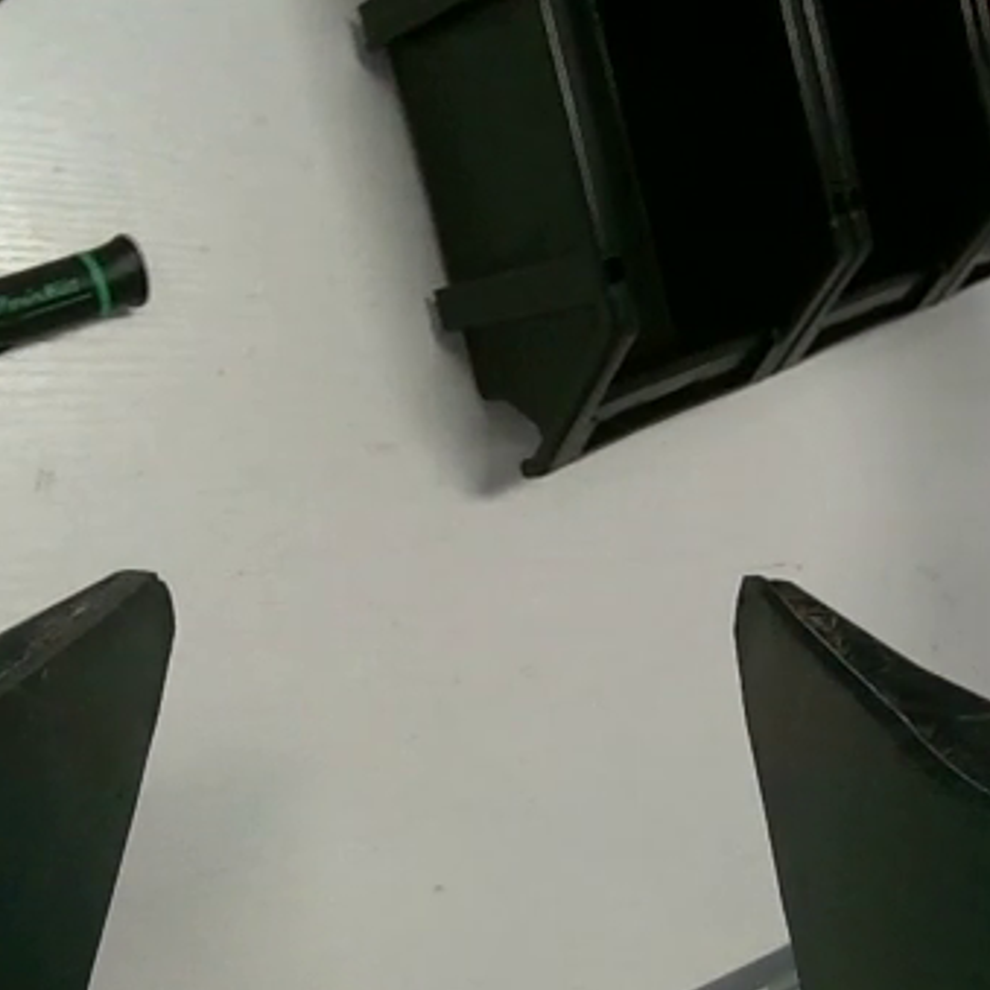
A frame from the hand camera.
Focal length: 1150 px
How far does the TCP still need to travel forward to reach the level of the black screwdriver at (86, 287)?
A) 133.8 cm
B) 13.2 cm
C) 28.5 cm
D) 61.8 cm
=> B
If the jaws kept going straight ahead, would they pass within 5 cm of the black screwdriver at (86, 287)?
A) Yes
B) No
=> B
